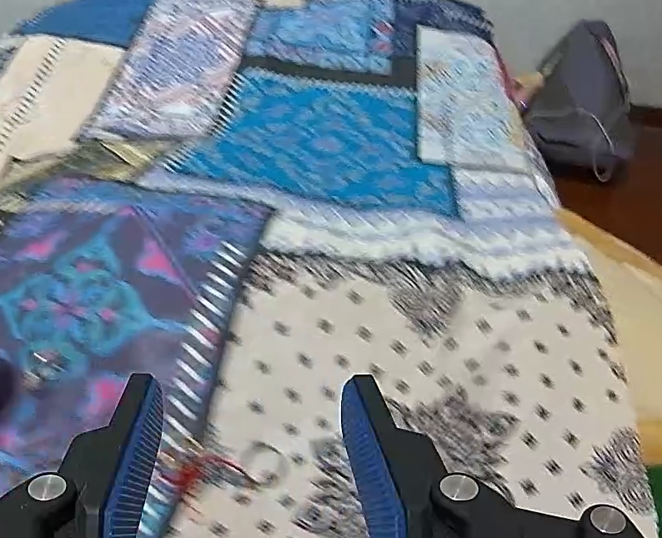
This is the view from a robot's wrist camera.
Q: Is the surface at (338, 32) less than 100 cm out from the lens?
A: yes
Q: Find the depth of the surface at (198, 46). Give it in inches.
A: about 25.1 in
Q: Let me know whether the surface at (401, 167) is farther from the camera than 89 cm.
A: no
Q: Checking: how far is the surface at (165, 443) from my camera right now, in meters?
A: about 0.250 m
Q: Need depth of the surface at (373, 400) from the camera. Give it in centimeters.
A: about 10.5 cm
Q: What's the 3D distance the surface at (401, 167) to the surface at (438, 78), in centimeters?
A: about 19.3 cm
